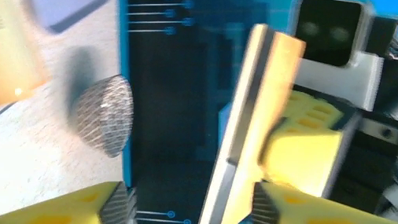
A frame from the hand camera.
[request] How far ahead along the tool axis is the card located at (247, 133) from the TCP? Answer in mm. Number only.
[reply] 24
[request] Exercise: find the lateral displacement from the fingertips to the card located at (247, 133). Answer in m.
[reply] 0.021 right
